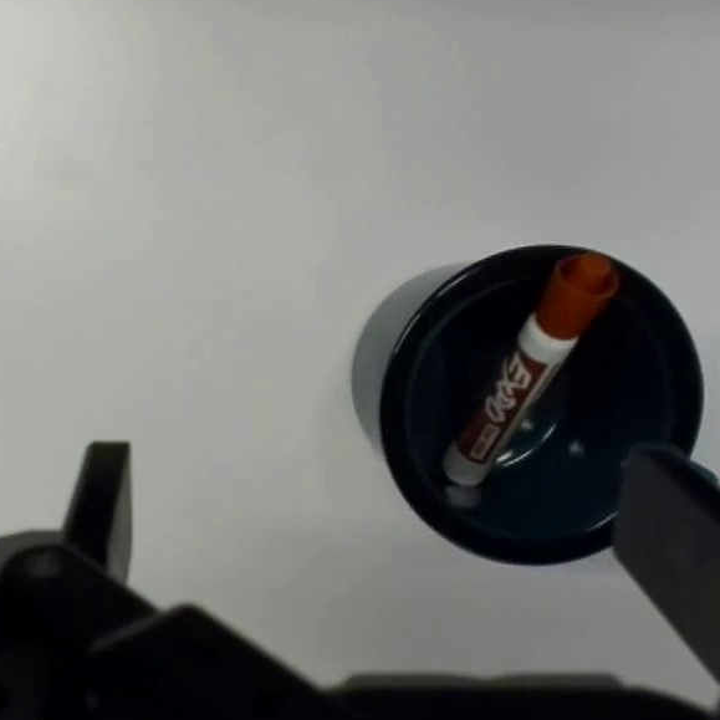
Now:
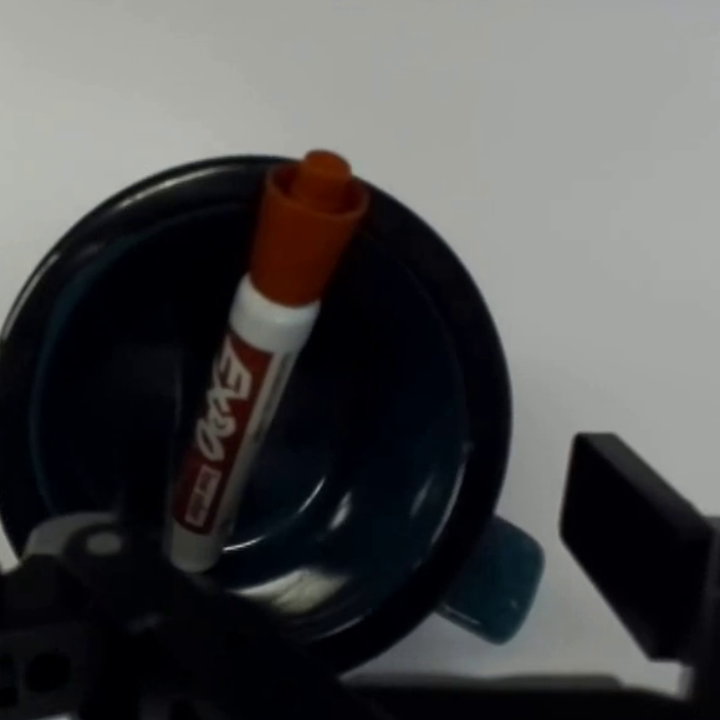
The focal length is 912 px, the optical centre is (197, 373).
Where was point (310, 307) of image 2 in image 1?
[572, 340]
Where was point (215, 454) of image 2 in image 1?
[499, 418]
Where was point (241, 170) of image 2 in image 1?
[539, 257]
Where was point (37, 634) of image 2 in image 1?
on the gripper
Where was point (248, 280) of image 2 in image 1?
[534, 319]
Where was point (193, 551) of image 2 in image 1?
[470, 473]
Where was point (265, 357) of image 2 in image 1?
[541, 366]
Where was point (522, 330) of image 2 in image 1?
[705, 305]
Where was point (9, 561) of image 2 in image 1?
[336, 475]
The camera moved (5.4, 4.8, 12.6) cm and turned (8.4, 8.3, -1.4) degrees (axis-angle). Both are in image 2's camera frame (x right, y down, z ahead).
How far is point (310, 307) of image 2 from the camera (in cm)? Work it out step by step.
In image 1: (572, 340)
Lens distortion: small
Corrected for the turn = (572, 340) rotated by (-8.4, -8.3, 1.4) degrees = (426, 480)
Parallax in y = 480 − 307 = 173 px
Pixels from centre = 480 − 373 = 107 px
Depth = (focal length × move down − pixels from centre × move ahead) / parallax = (912 × 4.8 − 107 × 12.6) / 173 = (4377.6 − 1348.2) / 173 = 3029.4 / 173 = 17.5 cm
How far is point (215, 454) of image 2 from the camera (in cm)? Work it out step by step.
In image 1: (499, 418)
Lens distortion: small
Corrected for the turn = (499, 418) rotated by (-8.4, -8.3, 1.4) degrees = (359, 556)
Parallax in x = 359 − 215 = 144 px
Pixels from centre = 359 − 197 = 162 px
Depth = (focal length × move right − pixels from centre × move ahead) / parallax = (912 × 5.4 − 162 × 12.6) / 144 = (4924.8 − 2041.2) / 144 = 2883.6 / 144 = 20.0 cm
